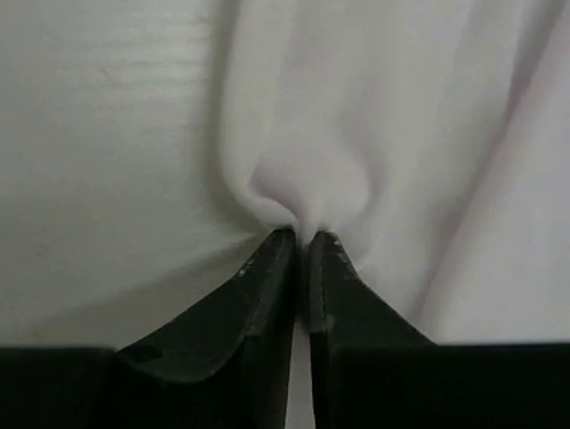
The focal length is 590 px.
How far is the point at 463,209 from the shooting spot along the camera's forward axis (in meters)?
0.166

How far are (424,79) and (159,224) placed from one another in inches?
3.14

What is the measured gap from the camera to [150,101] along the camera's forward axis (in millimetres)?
142

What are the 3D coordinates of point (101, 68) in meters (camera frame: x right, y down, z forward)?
(-0.043, -0.034, 0.138)

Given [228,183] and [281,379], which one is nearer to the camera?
[281,379]

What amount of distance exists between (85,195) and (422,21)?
97 mm

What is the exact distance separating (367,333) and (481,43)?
0.111 meters

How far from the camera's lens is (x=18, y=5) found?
5.16 inches

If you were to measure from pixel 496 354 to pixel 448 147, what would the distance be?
0.136m

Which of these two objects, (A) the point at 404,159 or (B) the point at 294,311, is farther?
(A) the point at 404,159

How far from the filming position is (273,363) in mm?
99

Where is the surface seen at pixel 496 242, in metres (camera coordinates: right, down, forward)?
(0.061, 0.008, 0.167)

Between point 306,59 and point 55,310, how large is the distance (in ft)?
0.279

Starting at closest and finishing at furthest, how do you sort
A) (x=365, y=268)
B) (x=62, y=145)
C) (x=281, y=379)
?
(x=281, y=379), (x=62, y=145), (x=365, y=268)

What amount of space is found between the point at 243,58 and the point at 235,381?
0.319 ft

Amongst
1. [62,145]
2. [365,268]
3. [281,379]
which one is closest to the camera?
[281,379]

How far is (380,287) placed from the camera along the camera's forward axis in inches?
6.29

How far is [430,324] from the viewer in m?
0.163

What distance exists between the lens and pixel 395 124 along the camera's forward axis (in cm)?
15.5

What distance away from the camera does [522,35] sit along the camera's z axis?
6.51 inches

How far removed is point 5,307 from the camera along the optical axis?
13.6 cm

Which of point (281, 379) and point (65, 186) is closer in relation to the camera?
point (281, 379)

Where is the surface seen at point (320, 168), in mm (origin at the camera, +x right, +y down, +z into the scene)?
(9, -12, 150)
